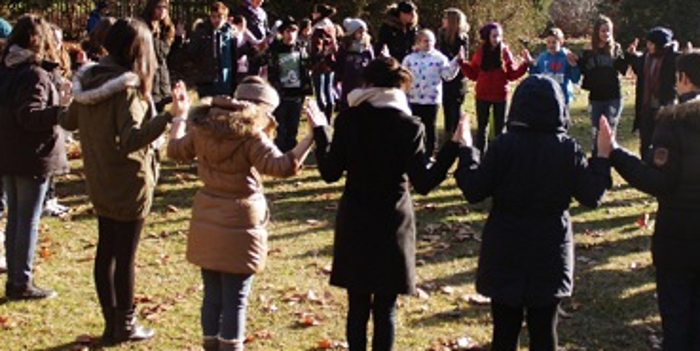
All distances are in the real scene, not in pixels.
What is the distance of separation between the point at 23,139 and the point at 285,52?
17.0 feet

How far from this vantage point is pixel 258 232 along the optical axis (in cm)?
593

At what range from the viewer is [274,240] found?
952cm

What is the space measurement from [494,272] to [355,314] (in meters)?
0.85

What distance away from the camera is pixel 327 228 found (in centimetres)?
993

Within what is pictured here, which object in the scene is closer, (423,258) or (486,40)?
(423,258)

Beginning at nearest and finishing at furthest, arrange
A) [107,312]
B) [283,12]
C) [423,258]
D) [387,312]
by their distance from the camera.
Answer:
[387,312] < [107,312] < [423,258] < [283,12]

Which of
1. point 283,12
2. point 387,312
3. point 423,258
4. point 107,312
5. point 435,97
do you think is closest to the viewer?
point 387,312

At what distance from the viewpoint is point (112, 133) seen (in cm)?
640

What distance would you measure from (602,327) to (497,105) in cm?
511

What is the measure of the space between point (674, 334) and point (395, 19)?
292 inches

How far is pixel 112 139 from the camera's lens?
641 cm

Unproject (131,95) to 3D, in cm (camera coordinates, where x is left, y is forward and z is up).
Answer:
(129, 636, 49)

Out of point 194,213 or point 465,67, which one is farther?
point 465,67

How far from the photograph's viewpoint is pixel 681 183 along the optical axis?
5.18 m

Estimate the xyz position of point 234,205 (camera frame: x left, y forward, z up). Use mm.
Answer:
(634, 5882, -164)

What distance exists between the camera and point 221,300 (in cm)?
608

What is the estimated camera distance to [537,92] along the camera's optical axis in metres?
5.12

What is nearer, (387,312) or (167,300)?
(387,312)

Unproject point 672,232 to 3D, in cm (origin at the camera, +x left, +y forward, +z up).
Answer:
(-169, 525, -31)

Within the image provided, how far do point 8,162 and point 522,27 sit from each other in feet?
69.4

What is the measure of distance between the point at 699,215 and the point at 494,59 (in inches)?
262

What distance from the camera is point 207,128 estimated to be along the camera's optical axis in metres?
5.72
